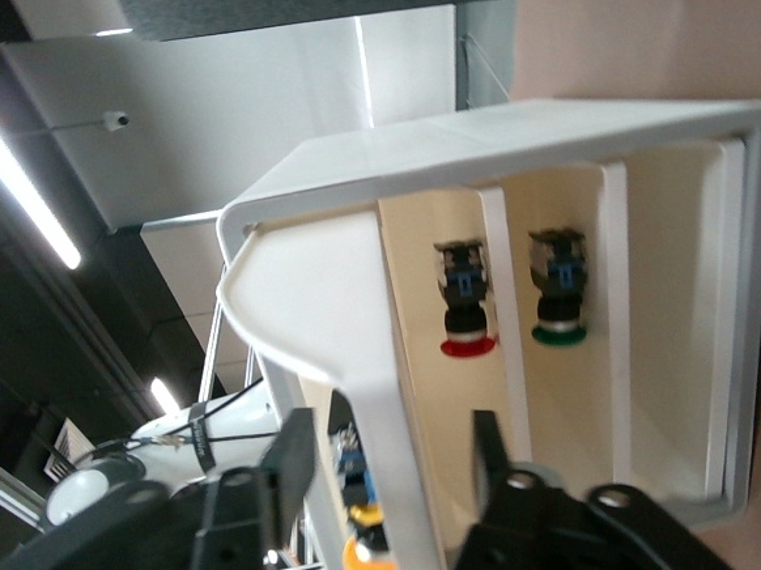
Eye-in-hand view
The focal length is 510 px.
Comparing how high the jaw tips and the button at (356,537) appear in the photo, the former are higher.
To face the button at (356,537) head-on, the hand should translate 19 mm left and 66 mm down.
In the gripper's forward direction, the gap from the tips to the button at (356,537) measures 55 mm.
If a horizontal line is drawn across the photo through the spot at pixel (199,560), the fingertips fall above it.
